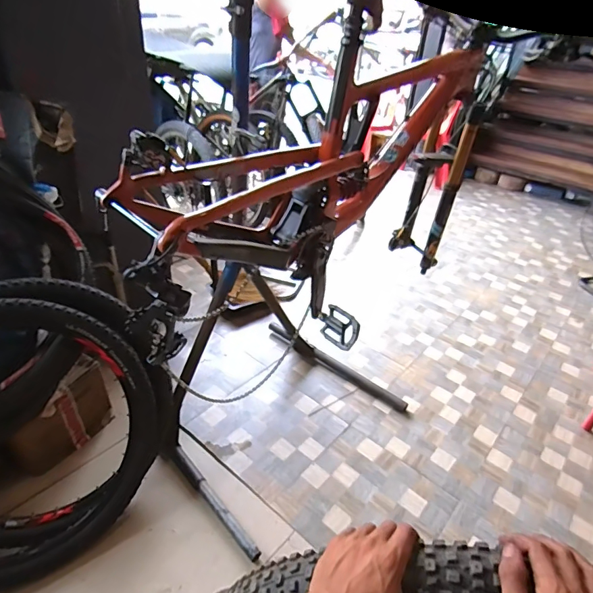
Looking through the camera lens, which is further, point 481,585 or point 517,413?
point 517,413

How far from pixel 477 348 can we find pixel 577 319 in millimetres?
709

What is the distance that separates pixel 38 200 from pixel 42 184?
0.099m

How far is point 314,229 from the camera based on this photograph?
945mm

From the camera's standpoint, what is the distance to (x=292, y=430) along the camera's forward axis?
1.460 metres

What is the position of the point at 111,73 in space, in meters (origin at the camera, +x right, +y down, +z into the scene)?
(-0.608, -0.735, 1.407)

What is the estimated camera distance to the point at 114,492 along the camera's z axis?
1140 mm

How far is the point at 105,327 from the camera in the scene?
3.667 feet

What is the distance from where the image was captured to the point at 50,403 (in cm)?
118.2

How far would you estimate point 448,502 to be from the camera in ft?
4.154

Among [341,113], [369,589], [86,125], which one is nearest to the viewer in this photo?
[369,589]

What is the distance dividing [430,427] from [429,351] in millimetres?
428

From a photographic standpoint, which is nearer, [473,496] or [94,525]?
[94,525]

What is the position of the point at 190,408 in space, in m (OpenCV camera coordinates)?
(-0.378, 0.397, 1.518)

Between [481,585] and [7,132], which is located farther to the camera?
[7,132]

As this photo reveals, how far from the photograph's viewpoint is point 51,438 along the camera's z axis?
47.28 inches

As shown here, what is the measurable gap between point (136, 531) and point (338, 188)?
100.1 cm

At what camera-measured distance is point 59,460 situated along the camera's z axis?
125.0 centimetres

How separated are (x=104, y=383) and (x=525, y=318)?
195.1cm

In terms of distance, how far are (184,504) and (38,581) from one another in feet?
1.160

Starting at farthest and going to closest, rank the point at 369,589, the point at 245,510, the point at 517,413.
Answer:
the point at 517,413 → the point at 245,510 → the point at 369,589

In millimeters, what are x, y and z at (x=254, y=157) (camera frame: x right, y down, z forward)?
(-81, -268, 825)

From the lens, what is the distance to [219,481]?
49.45 inches
